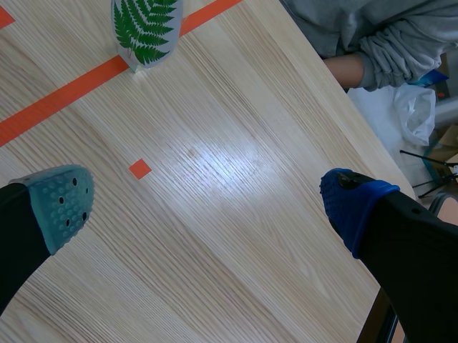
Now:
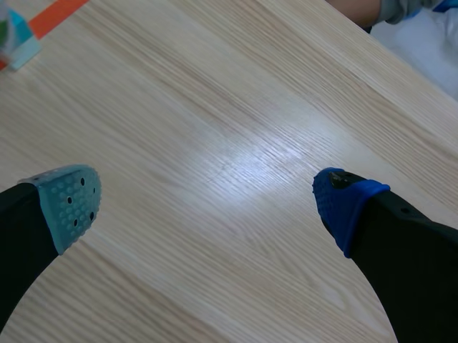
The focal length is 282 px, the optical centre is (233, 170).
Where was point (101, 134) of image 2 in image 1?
[183, 132]
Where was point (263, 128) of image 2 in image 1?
[281, 151]
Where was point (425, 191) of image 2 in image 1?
hidden
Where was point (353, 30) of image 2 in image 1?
[344, 98]
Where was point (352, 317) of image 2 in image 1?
[312, 284]
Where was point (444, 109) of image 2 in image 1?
[387, 165]
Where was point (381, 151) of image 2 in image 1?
hidden
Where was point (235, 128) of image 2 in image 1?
[264, 148]
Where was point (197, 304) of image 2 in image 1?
[226, 257]
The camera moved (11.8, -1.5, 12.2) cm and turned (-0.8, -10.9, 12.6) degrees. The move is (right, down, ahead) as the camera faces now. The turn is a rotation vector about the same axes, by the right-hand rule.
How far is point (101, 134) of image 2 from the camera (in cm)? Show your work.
In image 1: (183, 132)
Lens distortion: small
Without the rotation = (183, 132) rotated by (0.8, 10.9, -12.6) degrees = (229, 135)
Parallax in x = 229 − 101 = 128 px
Pixels from centre = 229 − 233 = -4 px
Depth = (focal length × move right − pixels from centre × move ahead) / parallax = (282 × 11.8 − (-4) × 12.2) / 128 = (3327.6 − (-48.8)) / 128 = 3376.4 / 128 = 26.4 cm
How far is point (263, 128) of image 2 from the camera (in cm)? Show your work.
In image 1: (281, 151)
Lens distortion: small
Without the rotation = (281, 151) rotated by (0.8, 10.9, -12.6) degrees = (332, 129)
Parallax in x = 332 − 263 = 69 px
Pixels from centre = 332 − 233 = 99 px
Depth = (focal length × move right − pixels from centre × move ahead) / parallax = (282 × 11.8 − 99 × 12.2) / 69 = (3327.6 − 1207.8) / 69 = 2119.8 / 69 = 30.7 cm
